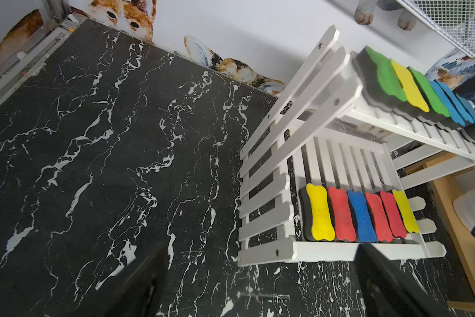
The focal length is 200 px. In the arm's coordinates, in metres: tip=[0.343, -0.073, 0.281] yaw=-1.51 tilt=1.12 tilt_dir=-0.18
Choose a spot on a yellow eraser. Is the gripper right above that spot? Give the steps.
Yellow eraser: at (412, 91)
Spot straight below the gripper: (182, 275)
Error right in the picture ≈ 0.158 m
Error up in the picture ≈ 0.146 m
Picture right, in the arm's axes = (cos(yaw), sin(yaw)) = (cos(-1.51), sin(-1.51)) = (0.061, -0.998)
Picture up, in the arm's axes = (-sin(yaw), cos(yaw)) = (0.998, 0.061)
Move = error right * picture right + error up * picture up = 0.158 * (0.061, -0.998) + 0.146 * (0.998, 0.061) = (0.155, -0.149) m
Goal = tip + move = (0.343, -0.073) + (0.155, -0.149) = (0.498, -0.222) m
Length of the move = sqrt(0.155^2 + (-0.149)^2) = 0.215 m
Lined up (within 0.02 m)? 0.215 >= 0.02, so no
